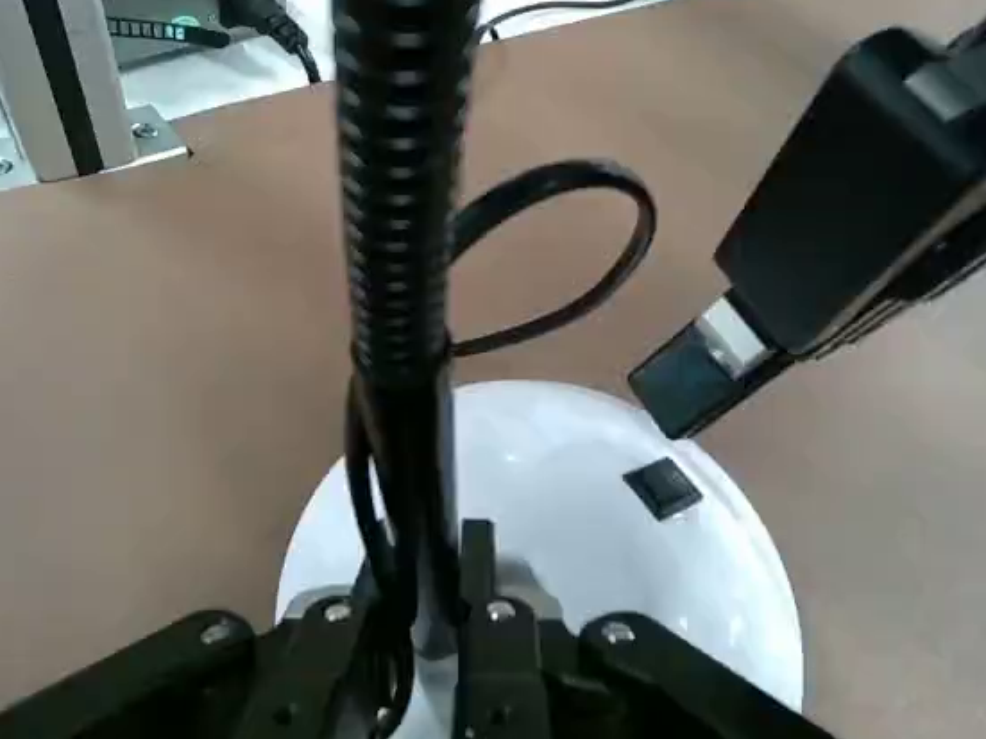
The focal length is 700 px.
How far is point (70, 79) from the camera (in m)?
0.25
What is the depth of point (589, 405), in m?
0.22
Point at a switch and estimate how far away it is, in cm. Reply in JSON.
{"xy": [664, 491], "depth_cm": 20.4}
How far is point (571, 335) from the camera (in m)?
0.27
